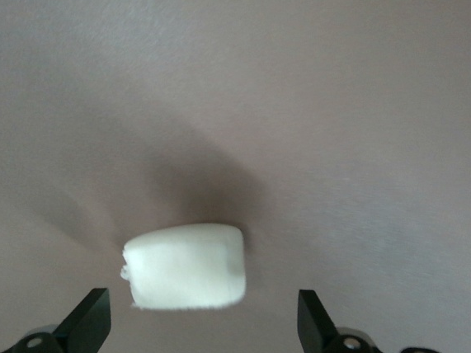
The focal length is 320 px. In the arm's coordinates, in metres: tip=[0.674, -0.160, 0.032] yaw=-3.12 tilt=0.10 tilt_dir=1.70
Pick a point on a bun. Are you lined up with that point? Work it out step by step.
Bun: pixel (186, 265)
Going straight down, the gripper lands at: (204, 301)
Error right in the image ≈ -0.010 m
Error up in the image ≈ 0.019 m
Image right, in the arm's axes = (cos(yaw), sin(yaw)) = (cos(-3.12), sin(-3.12)) = (-1.000, -0.022)
Image up, in the arm's axes = (-sin(yaw), cos(yaw)) = (0.022, -1.000)
Move = error right · image right + error up · image up = -0.010 · (-1.000, -0.022) + 0.019 · (0.022, -1.000) = (0.010, -0.019) m
New position = tip + move = (0.674, -0.160) + (0.010, -0.019) = (0.684, -0.179) m
Length of the move = √(0.010² + (-0.019)²) = 0.021 m
Lined up (within 0.02 m)? 0.021 ≥ 0.02, so no
